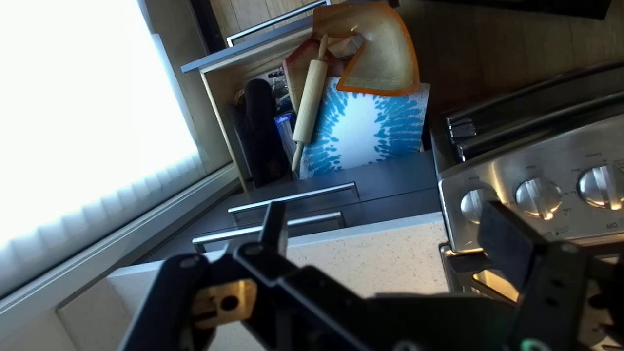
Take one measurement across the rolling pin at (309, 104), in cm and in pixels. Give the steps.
Real size ≈ 46.9 cm
Endpoints: (293, 174), (326, 34)
Size in the image = √((326 - 293)² + (174 - 34)²) = 144 px
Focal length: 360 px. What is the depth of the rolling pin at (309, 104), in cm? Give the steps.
Distance = focal length × real size / size in the image = 360 × 46.9 / 144 = 117.2 cm
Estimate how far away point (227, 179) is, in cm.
127.2
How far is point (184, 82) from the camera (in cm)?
127.6
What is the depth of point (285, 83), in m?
1.256
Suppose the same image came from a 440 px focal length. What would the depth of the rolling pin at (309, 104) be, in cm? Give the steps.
Distance = focal length × real size / size in the image = 440 × 46.9 / 144 = 143.3 cm
